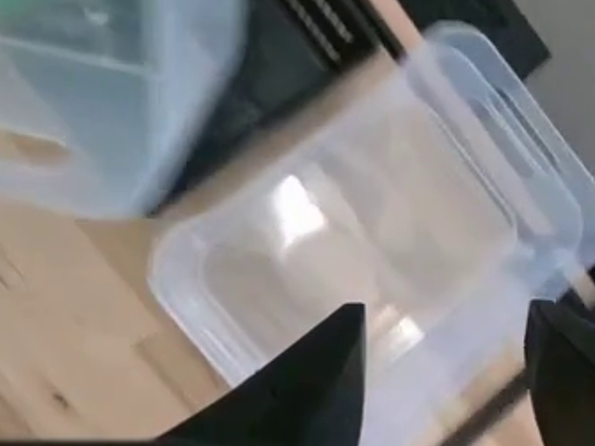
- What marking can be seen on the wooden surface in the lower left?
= A small dark knot
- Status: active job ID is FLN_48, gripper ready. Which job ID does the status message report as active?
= The active job ID is FLN_48.
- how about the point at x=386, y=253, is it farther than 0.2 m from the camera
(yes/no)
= yes
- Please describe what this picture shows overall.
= A clear plastic container sits over a light wooden surface, with the dark tips of a gripper in front of it. Another translucent, bluish container is at the upper left, and there are black items behind them. The picture is rather blurry.
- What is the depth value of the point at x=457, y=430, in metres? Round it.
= 0.41
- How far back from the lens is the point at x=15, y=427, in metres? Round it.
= 0.39
